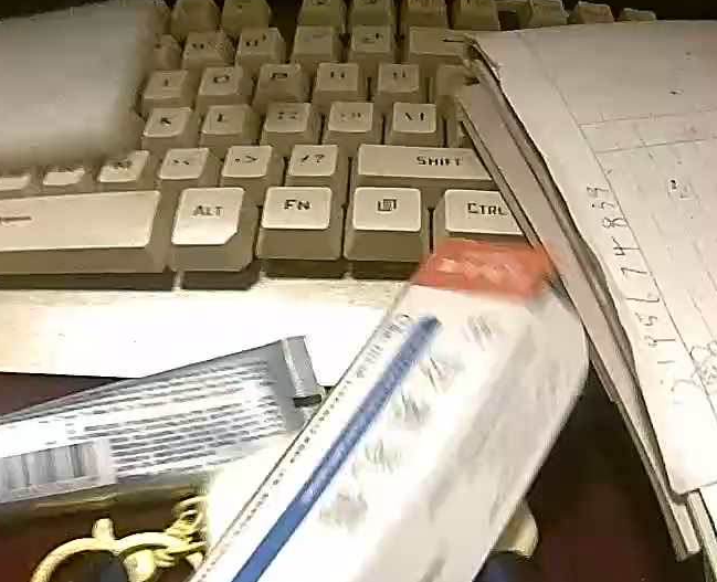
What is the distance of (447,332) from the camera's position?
0.116 metres

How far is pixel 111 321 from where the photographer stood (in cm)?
17.6

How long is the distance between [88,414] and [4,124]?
0.103 m

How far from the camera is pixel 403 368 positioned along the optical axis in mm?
110

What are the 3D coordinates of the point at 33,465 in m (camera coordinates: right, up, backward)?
(-0.072, -0.037, -0.136)

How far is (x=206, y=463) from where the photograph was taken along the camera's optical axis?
14.3cm

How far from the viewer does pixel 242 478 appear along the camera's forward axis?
0.132 m

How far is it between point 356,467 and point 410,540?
14 mm

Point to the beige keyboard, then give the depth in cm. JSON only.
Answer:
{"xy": [203, 156], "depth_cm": 18.9}

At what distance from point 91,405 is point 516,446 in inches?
3.75

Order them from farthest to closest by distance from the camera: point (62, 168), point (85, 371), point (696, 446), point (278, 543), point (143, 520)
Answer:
point (62, 168) → point (85, 371) → point (143, 520) → point (696, 446) → point (278, 543)

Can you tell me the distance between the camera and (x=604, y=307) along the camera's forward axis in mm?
141

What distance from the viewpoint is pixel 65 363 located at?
6.64 inches

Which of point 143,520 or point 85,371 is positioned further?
point 85,371

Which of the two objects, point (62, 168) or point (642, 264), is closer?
point (642, 264)

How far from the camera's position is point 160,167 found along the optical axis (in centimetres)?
19.3

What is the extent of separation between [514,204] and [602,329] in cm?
4.1

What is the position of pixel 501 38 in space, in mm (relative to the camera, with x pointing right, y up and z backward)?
(41, 72, -182)

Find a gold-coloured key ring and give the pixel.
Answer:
(93,564)

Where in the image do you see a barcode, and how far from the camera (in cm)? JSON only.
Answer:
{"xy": [46, 468], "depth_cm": 13.6}
